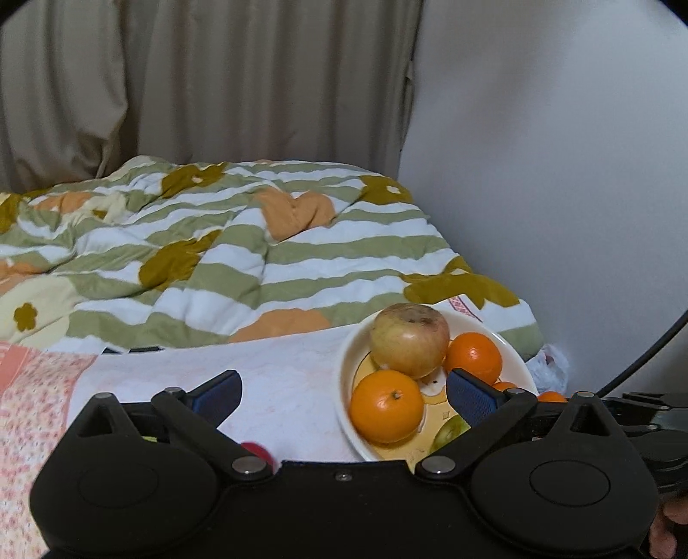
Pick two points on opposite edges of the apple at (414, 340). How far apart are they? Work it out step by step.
True size ≈ 7.0 cm
Opposite edges: (371, 324), (446, 352)
Size in the image = sqrt((446 - 371)^2 + (352 - 324)^2) = 80 px
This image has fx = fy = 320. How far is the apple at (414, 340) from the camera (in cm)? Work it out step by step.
Depth = focal length * true size / size in the image = 320 * 7.0 / 80 = 28.0 cm
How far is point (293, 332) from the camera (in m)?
0.50
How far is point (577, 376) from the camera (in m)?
0.64
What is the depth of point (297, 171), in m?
1.07
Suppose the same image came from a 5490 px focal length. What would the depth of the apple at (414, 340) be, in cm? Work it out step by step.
Depth = focal length * true size / size in the image = 5490 * 7.0 / 80 = 480.4 cm
